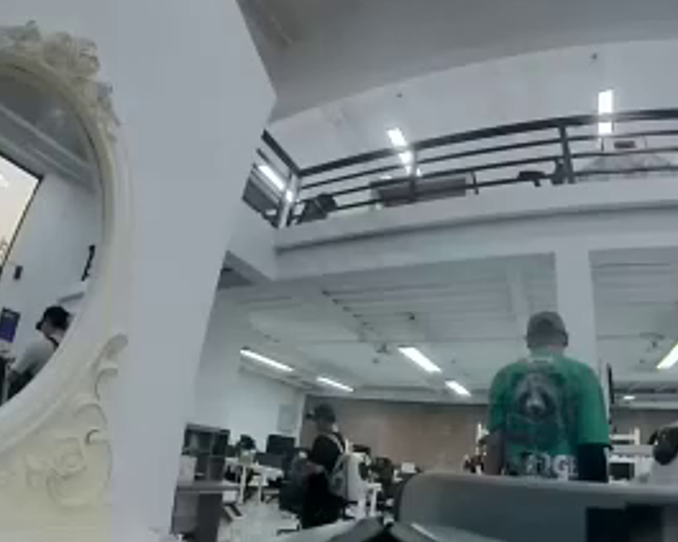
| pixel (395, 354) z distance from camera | 4.78 m |
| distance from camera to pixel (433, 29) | 3.94 m |
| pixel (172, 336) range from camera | 0.80 m |
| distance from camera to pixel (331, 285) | 3.58 m |
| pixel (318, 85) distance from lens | 4.75 m |
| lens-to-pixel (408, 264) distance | 2.90 m |
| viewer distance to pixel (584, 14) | 3.10 m |
